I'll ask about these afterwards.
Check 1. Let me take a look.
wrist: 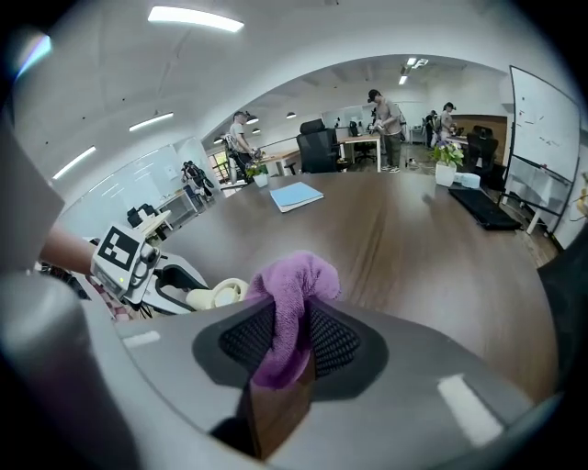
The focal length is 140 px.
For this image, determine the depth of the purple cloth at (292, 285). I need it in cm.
9.9 centimetres
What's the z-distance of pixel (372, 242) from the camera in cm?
24.0 centimetres
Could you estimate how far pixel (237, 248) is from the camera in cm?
33.5 centimetres
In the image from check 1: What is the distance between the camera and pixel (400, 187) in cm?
37.8 centimetres
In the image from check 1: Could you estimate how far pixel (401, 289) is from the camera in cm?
15.6 centimetres
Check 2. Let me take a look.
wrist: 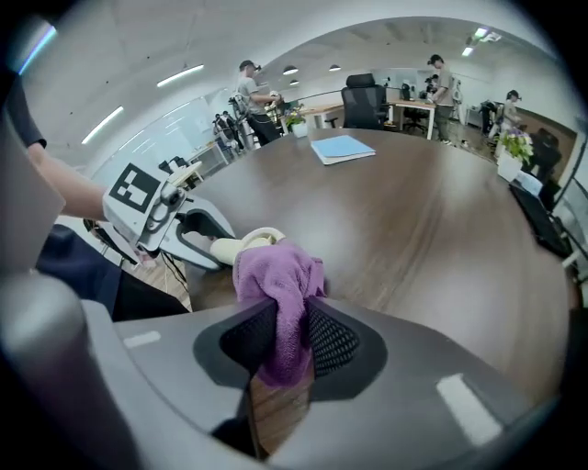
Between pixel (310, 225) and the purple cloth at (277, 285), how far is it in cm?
13.4 centimetres
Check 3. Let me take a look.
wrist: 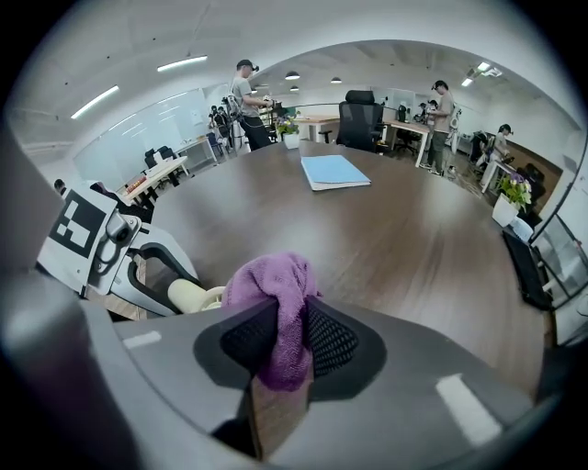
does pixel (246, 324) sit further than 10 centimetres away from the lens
no
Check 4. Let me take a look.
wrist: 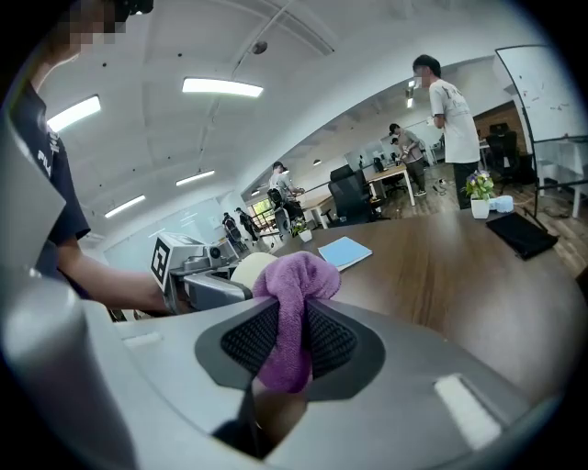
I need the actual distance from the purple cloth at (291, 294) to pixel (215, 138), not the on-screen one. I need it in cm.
485.4 centimetres
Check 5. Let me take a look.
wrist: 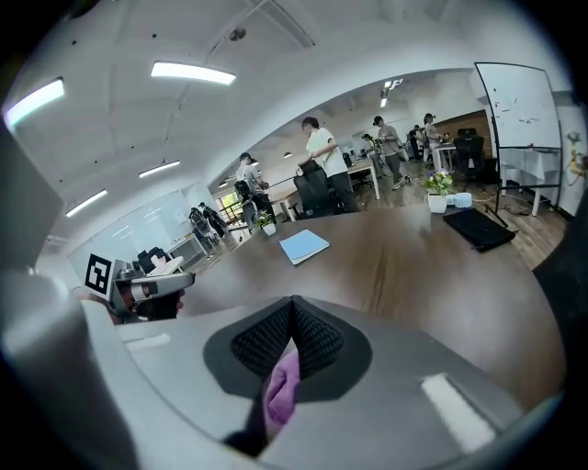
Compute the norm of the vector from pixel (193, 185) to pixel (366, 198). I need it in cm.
580.6 centimetres
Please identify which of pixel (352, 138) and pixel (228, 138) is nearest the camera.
pixel (228, 138)
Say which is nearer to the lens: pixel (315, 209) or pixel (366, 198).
pixel (315, 209)
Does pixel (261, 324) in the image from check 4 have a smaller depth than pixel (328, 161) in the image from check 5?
yes
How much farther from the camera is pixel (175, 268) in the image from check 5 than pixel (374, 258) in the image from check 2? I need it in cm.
101.9 centimetres
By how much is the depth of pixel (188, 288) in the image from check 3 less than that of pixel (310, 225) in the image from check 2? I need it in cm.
7.4 centimetres
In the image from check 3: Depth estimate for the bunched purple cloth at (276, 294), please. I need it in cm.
9.7 centimetres
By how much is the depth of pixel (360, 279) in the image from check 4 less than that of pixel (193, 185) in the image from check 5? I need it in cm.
415.0 centimetres
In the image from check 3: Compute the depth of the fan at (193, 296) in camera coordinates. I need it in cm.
13.4 centimetres
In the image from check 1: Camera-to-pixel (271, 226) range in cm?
37.4 centimetres
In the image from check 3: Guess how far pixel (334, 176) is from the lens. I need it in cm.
33.4 centimetres
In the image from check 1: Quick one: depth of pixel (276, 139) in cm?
439.9 centimetres
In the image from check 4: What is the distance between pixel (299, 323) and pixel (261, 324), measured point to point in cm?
3.2 centimetres
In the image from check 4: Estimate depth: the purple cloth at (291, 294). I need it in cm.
9.7 centimetres
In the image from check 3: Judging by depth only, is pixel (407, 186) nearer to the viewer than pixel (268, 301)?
no
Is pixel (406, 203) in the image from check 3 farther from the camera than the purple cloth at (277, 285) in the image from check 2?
yes
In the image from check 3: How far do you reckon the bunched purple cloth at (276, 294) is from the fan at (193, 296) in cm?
11.6 centimetres
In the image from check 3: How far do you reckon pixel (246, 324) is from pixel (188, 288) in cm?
13.4 centimetres
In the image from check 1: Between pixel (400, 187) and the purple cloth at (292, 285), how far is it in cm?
48.3 centimetres
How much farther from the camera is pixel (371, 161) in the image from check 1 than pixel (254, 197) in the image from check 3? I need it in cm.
288.5 centimetres
